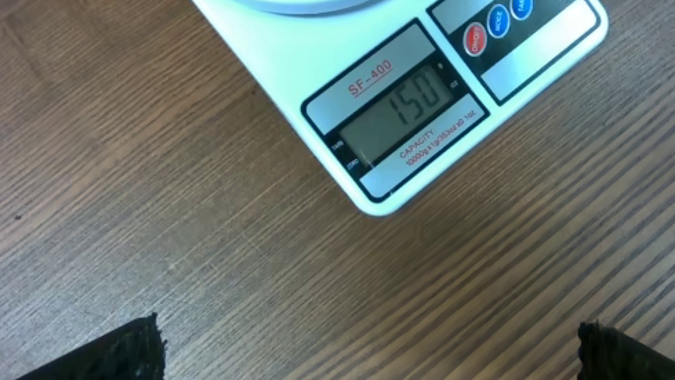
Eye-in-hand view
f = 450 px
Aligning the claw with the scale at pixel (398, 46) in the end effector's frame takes 1 centimetre right and 4 centimetres up.
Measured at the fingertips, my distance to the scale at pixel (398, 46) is 14 centimetres.
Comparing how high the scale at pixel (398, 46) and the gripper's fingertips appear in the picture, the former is higher.
